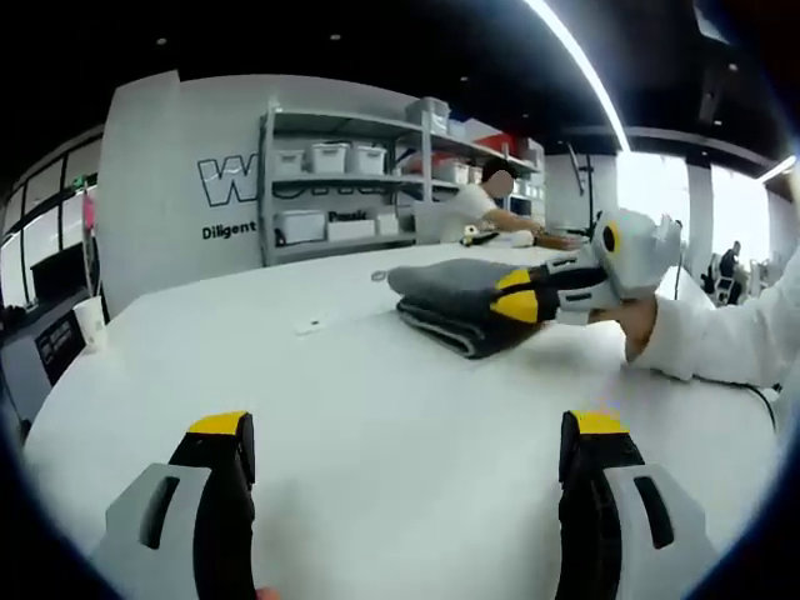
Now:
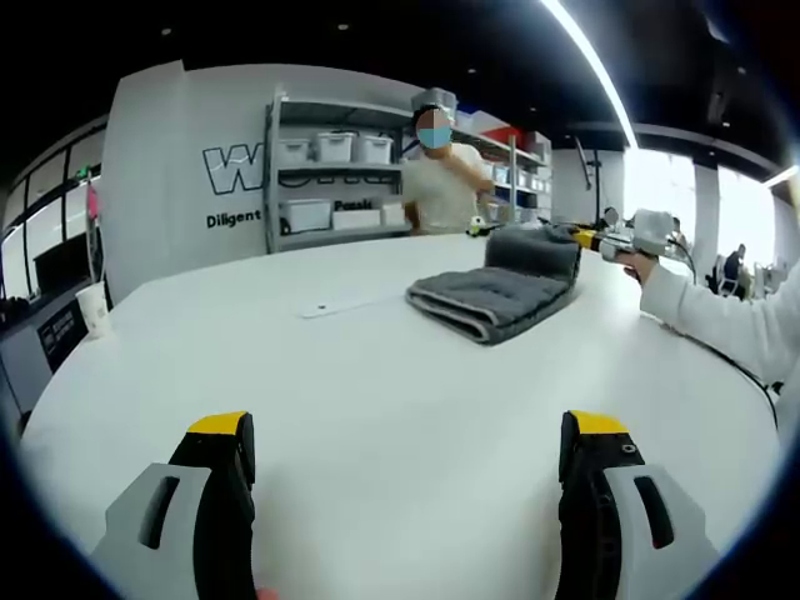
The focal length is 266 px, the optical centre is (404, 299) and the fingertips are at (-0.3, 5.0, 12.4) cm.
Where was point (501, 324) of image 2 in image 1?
[488, 338]
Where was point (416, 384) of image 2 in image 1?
[405, 400]
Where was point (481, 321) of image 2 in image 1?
[469, 336]
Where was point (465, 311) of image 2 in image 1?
[453, 326]
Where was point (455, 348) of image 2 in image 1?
[445, 363]
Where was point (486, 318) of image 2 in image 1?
[473, 332]
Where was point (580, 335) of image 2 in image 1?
[569, 350]
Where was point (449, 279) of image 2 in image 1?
[439, 292]
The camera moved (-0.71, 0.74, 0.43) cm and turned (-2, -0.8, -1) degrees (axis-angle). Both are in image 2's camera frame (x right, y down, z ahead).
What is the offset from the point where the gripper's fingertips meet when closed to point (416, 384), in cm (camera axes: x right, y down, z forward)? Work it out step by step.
Match in image 1: (405, 400)
Lens distortion: small
With the camera's turn undone = (405, 400) rotated by (2, 0.8, 1) degrees = (407, 390)
Shift in x = 407 - 416 = -9 px, too small to triangulate
Depth ~ 19.7 cm
Right of the camera ~ 1.0 cm
Down from the camera ~ 6.5 cm
From the fingertips = (right, down, depth) - fingertips = (1.0, 6.5, 19.7) - (-0.3, 5.0, 12.4) = (1.3, 1.5, 7.3) cm
Would closing now pinch that exact spot? no
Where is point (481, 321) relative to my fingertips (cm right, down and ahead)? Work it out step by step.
Match in image 1: (469, 336)
Lens distortion: small
With the camera's turn undone = (469, 336) rotated by (2, 0.8, 1) degrees = (472, 328)
Shift in x = 472 - 481 = -9 px, too small to triangulate
Depth ~ 26.2 cm
Right of the camera ~ 7.9 cm
Down from the camera ~ 2.2 cm
From the fingertips = (right, down, depth) - fingertips = (7.9, 2.2, 26.2) - (-0.3, 5.0, 12.4) = (8.2, -2.8, 13.8) cm
Would closing now pinch that exact spot? no
